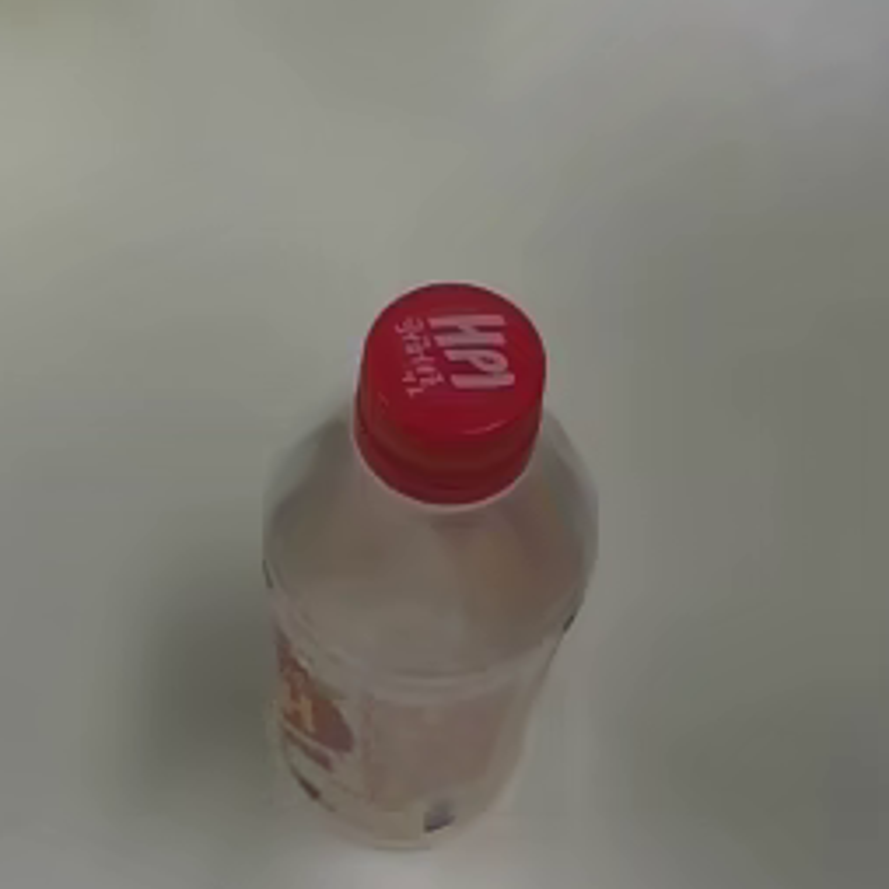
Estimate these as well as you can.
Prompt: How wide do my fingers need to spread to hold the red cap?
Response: 2.9 cm

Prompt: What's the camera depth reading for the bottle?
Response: 24.8 cm

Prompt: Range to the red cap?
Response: 21.9 cm

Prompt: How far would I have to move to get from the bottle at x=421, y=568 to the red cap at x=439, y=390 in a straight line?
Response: 4.4 cm

